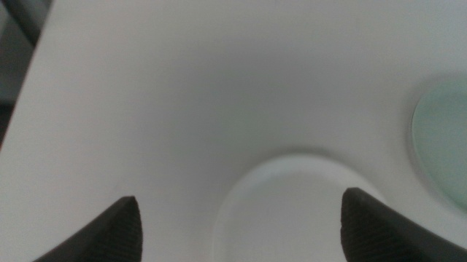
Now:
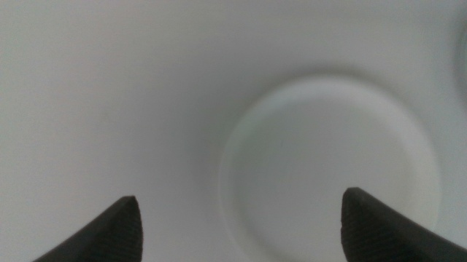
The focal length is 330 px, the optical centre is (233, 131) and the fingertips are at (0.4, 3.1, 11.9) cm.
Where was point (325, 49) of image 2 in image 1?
[300, 133]
